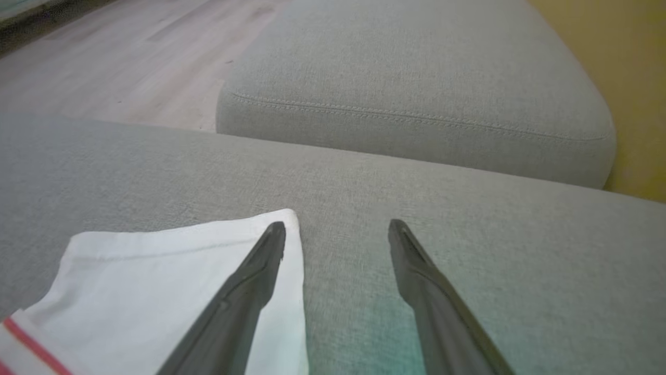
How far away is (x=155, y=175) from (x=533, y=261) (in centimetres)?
25.9

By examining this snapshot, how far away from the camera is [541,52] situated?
35.0 centimetres

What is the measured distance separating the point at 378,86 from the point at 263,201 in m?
0.23

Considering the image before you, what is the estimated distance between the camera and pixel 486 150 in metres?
0.30

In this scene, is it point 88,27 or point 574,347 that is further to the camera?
point 88,27

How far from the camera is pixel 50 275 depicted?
136 millimetres

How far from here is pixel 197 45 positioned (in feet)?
3.94

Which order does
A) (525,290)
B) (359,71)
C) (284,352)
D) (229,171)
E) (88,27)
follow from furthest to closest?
1. (88,27)
2. (359,71)
3. (229,171)
4. (525,290)
5. (284,352)

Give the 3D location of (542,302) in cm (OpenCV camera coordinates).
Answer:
(10.8, 4.9, 12.9)

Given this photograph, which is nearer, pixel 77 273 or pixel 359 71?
pixel 77 273

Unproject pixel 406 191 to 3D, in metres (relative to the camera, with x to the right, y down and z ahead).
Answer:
(0.052, -0.012, 0.185)

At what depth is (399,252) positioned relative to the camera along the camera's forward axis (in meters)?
0.09

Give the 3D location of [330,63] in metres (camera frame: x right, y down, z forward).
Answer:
(-0.004, -0.191, 0.336)

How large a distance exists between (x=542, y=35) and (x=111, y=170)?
0.60 m

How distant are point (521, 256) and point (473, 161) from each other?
0.627 ft

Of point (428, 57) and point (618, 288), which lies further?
point (428, 57)

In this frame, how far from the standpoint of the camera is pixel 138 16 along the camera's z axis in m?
1.48

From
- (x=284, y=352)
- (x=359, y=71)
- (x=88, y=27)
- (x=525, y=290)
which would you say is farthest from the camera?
(x=88, y=27)

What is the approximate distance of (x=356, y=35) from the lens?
1.198 feet

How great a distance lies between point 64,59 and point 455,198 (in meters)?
1.87

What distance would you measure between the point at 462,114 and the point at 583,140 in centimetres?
14.4

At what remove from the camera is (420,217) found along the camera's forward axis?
0.17m

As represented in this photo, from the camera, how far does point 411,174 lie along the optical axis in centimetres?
20.3
